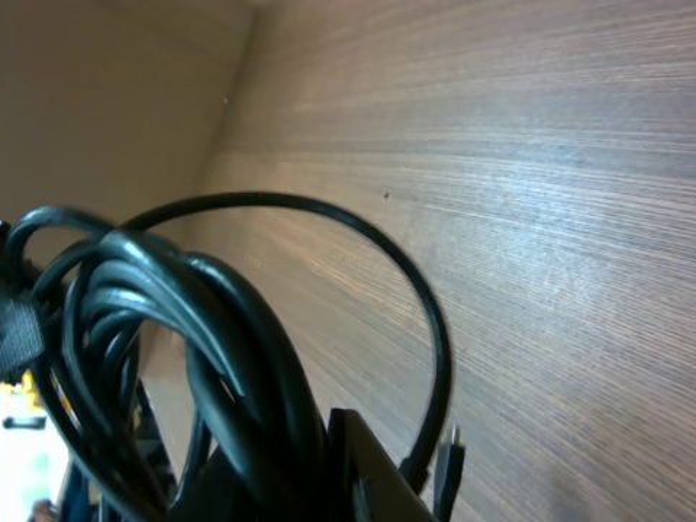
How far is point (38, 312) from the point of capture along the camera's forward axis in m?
0.132

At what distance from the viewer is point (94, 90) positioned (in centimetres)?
79.4

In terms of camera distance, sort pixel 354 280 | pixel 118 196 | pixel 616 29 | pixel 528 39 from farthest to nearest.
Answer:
1. pixel 118 196
2. pixel 354 280
3. pixel 528 39
4. pixel 616 29

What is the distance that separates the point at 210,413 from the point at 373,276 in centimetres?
37.5

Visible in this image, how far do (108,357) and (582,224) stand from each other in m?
0.278

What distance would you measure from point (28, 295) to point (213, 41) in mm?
862

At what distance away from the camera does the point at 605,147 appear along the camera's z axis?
300 mm

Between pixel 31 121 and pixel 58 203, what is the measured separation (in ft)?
0.483

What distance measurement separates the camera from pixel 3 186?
762 mm

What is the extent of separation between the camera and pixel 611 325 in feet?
0.902

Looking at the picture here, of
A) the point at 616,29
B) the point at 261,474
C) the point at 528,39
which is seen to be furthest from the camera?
the point at 528,39

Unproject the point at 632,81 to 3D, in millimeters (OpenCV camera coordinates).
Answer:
(170, -108, 295)

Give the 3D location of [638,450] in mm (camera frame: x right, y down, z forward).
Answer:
(148, 97, 252)

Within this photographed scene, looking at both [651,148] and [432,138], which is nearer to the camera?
[651,148]

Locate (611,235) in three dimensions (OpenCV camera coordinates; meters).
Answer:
(0.152, -0.015, 0.286)

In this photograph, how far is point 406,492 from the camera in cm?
6.3

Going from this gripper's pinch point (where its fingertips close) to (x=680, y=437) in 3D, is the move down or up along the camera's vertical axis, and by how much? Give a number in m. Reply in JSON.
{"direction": "down", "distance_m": 0.051}

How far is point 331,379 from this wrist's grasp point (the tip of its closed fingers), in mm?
379

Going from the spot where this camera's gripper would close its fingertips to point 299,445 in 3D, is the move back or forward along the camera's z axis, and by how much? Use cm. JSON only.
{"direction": "back", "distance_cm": 1.9}

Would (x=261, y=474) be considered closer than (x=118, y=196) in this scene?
Yes

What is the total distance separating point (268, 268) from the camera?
0.619 m

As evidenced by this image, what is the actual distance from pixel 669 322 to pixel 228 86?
0.850 metres

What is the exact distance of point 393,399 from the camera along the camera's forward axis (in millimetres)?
393

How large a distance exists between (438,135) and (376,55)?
16.4 cm

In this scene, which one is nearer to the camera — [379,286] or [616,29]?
[616,29]

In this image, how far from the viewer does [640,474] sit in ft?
0.817

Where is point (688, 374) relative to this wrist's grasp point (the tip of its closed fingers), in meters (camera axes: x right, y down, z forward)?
(0.174, 0.021, 0.149)
